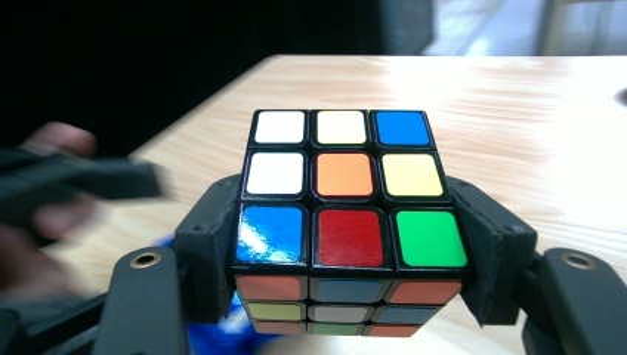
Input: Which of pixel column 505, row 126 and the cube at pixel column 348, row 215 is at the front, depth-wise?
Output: The cube at pixel column 348, row 215
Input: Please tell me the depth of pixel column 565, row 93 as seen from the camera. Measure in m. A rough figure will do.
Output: Roughly 0.32m
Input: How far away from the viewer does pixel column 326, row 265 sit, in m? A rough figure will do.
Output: Roughly 0.08m
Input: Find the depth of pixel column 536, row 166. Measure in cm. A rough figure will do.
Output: Roughly 26cm
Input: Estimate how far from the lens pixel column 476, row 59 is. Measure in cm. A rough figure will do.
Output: Roughly 42cm
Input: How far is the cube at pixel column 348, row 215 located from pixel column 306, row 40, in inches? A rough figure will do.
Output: Roughly 58in
